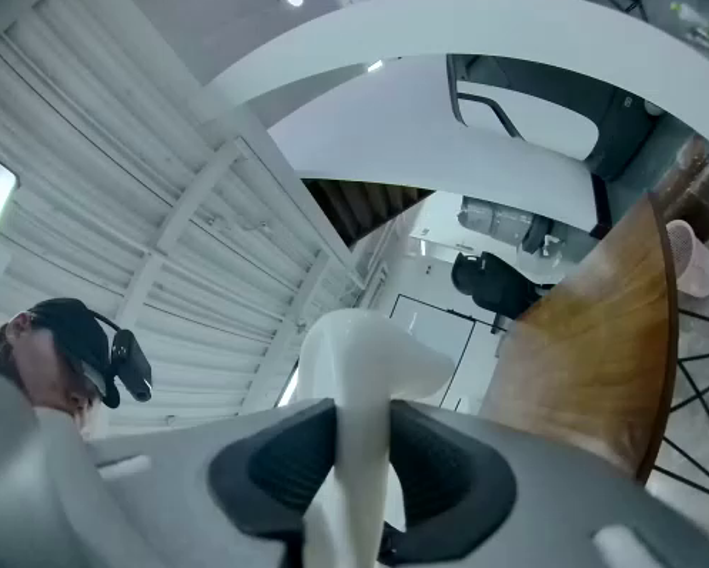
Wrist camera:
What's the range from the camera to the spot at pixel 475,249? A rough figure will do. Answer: 3.5 m
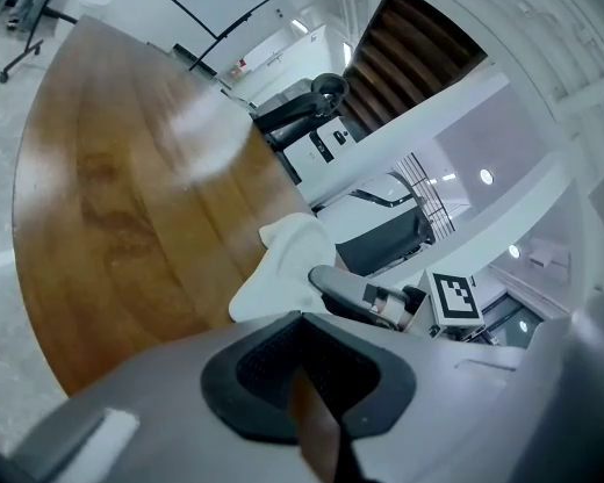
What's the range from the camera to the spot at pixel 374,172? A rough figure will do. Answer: 1.5 m
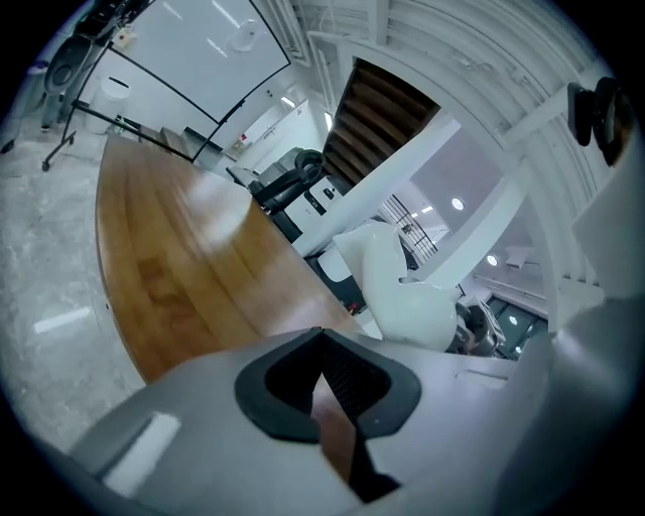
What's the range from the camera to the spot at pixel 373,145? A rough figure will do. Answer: 1.9 m
